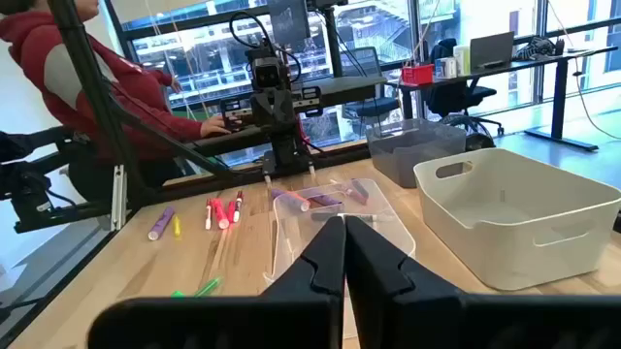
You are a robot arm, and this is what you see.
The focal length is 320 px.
How far is the spot at pixel 405,109 from where the picture was taken in meters? Tell me briefly.
=> The spot at pixel 405,109 sits about 2.98 m away.
Does the spot at pixel 265,85 lie beyond 0.3 m of the camera? Reply YES or NO.
=> YES
Compute the norm of the vector from the spot at pixel 544,270 to the spot at pixel 409,88. (in meters) Tell me briefly.
=> Roughly 2.34 m.
I want the one farther from the camera, the spot at pixel 544,270 or the spot at pixel 409,88. Tell me briefly.
=> Probably the spot at pixel 409,88.
Looking at this photo, what's the depth of the spot at pixel 190,293 in meters? Tell me briefly.
=> That's 0.40 m.
Please give distance of the spot at pixel 265,85 from the spot at pixel 190,293. (in meters) Tell me briefly.
=> Approximately 0.37 m.
The spot at pixel 405,109 to the spot at pixel 41,242, how far in meters? Tell me briefly.
=> Around 3.19 m, point to point.
please estimate depth for the spot at pixel 41,242
(in meters) Tell me briefly.
=> Around 2.35 m.
